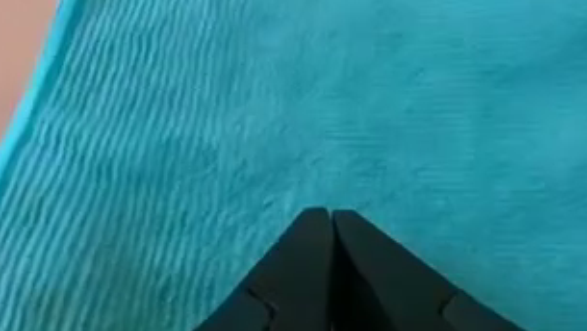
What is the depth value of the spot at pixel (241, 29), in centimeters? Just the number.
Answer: 14.1
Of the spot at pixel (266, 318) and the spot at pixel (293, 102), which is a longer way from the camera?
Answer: spot at pixel (293, 102)
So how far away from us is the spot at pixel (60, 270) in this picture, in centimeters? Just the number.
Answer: 11.5
